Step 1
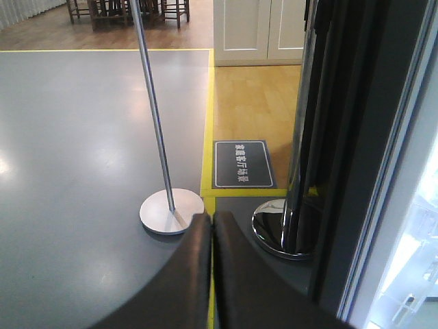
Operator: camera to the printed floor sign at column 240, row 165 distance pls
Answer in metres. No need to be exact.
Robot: 1.8 meters.
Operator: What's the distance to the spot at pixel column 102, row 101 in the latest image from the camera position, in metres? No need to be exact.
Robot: 2.6 meters.
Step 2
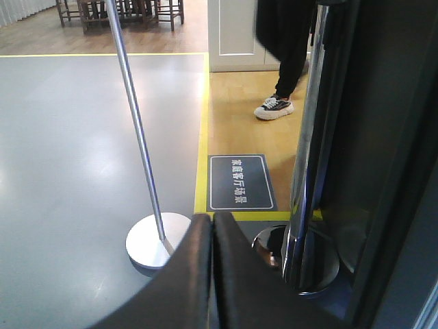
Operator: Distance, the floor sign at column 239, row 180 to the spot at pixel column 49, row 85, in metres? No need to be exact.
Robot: 2.1 meters.
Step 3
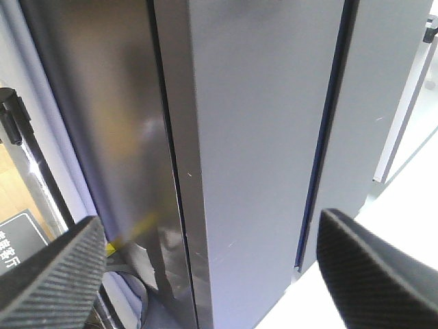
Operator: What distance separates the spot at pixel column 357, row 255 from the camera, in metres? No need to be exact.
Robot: 0.1 meters.
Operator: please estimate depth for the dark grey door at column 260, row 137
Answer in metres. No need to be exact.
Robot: 0.6 meters.
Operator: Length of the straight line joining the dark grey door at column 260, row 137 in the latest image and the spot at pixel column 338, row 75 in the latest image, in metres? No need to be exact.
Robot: 0.3 meters.
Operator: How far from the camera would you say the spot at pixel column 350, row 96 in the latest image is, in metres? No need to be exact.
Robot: 0.8 meters.
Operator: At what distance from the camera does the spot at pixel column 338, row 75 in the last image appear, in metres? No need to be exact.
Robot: 0.8 meters.
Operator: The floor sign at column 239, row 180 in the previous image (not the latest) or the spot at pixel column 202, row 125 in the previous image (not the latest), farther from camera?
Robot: The spot at pixel column 202, row 125 in the previous image (not the latest).
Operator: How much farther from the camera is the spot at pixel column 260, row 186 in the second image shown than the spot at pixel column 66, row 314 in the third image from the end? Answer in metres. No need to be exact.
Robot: 0.5 meters.
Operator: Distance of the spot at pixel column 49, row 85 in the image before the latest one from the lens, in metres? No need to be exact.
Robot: 2.9 meters.
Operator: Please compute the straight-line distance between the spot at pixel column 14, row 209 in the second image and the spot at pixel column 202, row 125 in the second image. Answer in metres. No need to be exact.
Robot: 1.1 meters.
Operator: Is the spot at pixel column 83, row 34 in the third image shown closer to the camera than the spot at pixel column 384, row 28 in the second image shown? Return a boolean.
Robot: True
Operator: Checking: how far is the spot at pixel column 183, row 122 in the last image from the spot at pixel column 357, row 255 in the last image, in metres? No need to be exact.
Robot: 0.4 meters.
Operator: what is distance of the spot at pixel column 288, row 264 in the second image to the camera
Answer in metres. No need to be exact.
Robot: 1.1 meters.
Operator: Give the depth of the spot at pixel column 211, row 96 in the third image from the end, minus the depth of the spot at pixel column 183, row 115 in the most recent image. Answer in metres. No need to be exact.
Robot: 2.1 meters.
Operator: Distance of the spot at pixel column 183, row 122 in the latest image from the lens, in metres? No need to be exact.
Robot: 0.5 meters.
